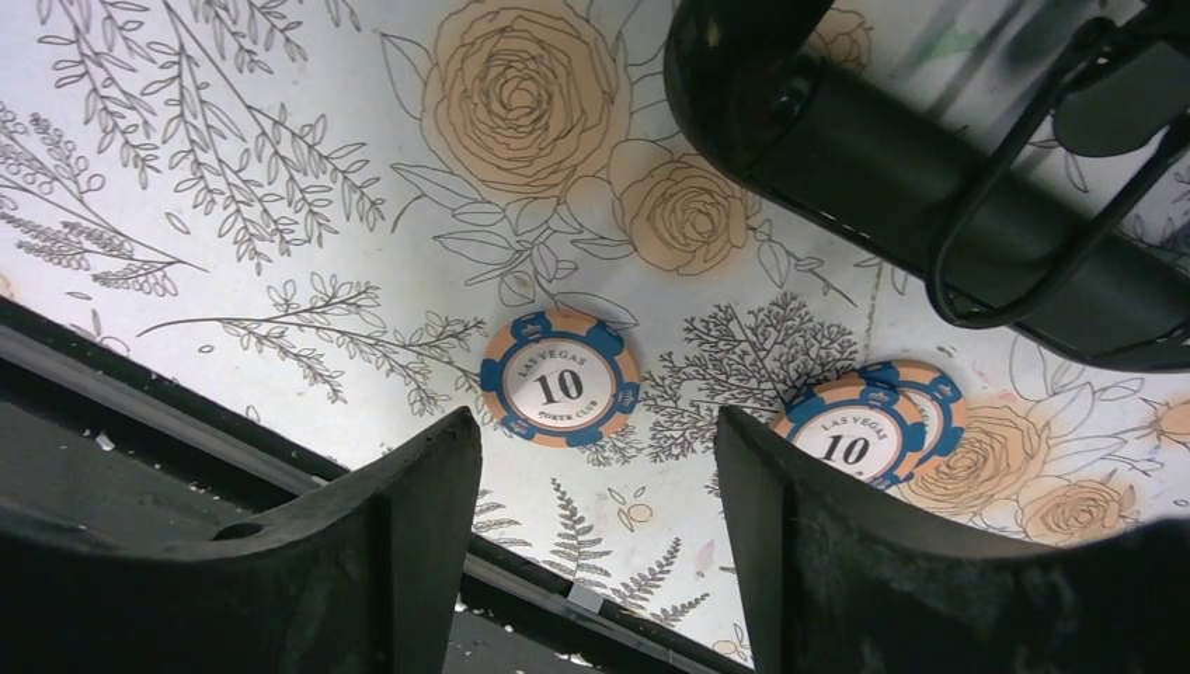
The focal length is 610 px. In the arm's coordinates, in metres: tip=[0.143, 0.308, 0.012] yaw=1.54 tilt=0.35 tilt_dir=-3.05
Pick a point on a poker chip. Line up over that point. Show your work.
Poker chip: at (559, 375)
Spot straight below the gripper: (598, 402)
Offset right in the image: about -0.010 m
Offset up in the image: about 0.008 m
Image right, in the arm's axes = (cos(yaw), sin(yaw)) = (cos(1.54), sin(1.54)) = (0.031, 1.000)
Image up, in the arm's axes = (-sin(yaw), cos(yaw)) = (-1.000, 0.031)
Move = offset right * image right + offset up * image up = -0.010 * (0.031, 1.000) + 0.008 * (-1.000, 0.031) = (-0.008, -0.010) m
Target = tip + move = (0.143, 0.308) + (-0.008, -0.010) = (0.135, 0.298) m
Length of the move = sqrt((-0.008)^2 + (-0.010)^2) = 0.013 m
Lined up before the move (within 0.02 m)? 0.013 < 0.02, so yes
